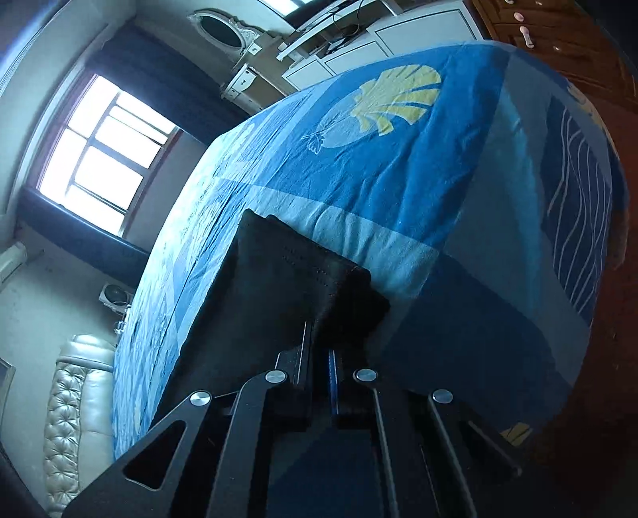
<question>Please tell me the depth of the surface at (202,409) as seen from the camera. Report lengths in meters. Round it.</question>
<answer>about 0.06 m</answer>
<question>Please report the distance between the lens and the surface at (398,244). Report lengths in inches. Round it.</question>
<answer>about 5 in</answer>
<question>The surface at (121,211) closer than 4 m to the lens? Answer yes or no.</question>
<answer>yes</answer>
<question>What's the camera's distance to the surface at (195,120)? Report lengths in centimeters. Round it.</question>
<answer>about 227 cm</answer>
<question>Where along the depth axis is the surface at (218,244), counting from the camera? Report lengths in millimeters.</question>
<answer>about 287 mm</answer>
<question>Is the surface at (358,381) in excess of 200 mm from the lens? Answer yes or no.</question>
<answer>no</answer>
